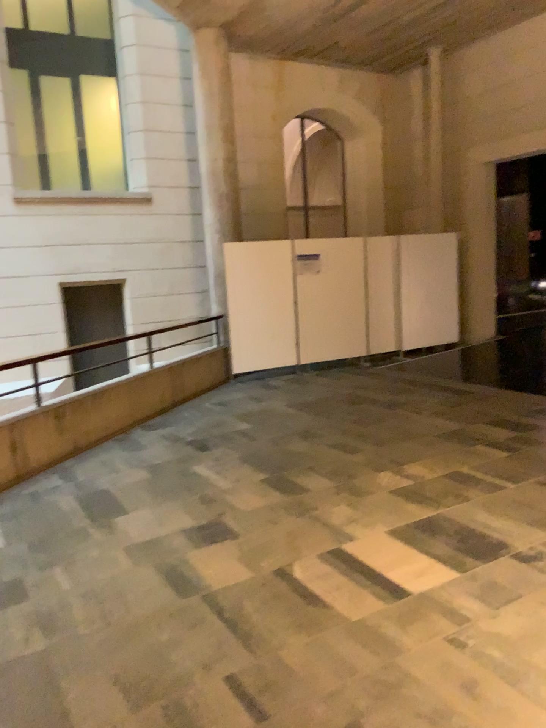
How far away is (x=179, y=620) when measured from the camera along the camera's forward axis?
8.97 feet

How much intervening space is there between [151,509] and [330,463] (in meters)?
1.45

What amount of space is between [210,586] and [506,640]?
1.38 metres

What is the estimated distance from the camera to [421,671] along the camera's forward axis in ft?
7.56

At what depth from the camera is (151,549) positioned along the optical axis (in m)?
3.45

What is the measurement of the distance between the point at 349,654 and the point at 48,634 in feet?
4.42

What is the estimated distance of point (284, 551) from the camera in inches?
131

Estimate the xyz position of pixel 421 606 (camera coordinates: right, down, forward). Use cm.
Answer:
(67, 111, 274)

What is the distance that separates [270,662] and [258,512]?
4.95 feet

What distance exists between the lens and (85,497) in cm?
430

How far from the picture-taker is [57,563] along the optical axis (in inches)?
132

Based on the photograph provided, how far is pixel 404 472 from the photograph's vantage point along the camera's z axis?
4.41 metres

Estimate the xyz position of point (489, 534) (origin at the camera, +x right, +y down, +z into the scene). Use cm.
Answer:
(121, 97, 338)

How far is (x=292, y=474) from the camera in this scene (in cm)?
453

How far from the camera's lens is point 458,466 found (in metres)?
4.44

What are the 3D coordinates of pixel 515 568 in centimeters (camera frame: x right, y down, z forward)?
(121, 104, 302)
